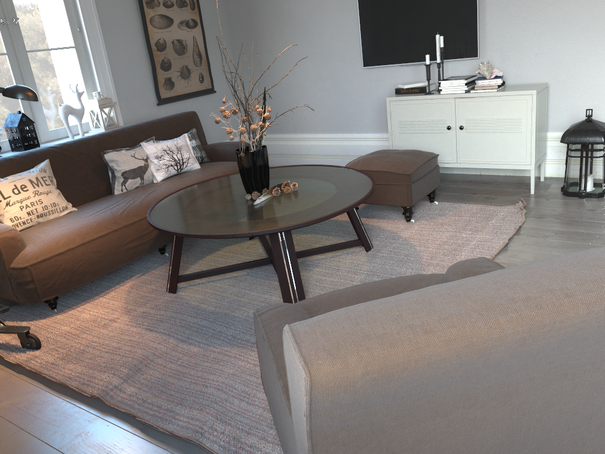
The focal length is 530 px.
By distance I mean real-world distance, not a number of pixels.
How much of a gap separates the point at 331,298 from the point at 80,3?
3680 mm

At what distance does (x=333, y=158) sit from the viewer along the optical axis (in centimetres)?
543

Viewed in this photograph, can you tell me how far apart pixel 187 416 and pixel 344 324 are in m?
1.23

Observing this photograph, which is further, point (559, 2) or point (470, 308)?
point (559, 2)

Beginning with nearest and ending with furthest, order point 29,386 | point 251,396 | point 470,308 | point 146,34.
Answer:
1. point 470,308
2. point 251,396
3. point 29,386
4. point 146,34

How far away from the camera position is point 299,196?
2933 millimetres

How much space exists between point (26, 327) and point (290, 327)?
2.12 m

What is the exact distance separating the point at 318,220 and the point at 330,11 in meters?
3.11

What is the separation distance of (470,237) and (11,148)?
3290 mm

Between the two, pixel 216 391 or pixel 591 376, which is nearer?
pixel 591 376

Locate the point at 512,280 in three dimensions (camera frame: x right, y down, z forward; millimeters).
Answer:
(420, 106, 1071)

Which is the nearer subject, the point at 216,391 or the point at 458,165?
the point at 216,391

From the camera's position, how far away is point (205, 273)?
313 centimetres

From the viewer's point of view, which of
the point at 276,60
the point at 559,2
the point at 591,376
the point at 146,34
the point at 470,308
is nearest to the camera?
the point at 470,308

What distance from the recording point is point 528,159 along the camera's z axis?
390 centimetres

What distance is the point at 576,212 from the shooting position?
11.5 feet

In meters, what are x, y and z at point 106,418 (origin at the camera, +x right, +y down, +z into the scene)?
(-0.77, 0.75, 2.10)

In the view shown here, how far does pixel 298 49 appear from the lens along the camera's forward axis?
5262 mm

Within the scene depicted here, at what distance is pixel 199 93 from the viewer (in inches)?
211

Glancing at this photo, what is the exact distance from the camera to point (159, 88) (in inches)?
196

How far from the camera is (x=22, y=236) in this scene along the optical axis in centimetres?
309

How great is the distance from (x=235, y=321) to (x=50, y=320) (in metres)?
1.07

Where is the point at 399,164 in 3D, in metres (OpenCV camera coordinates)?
(0.65, -0.42, 3.58)
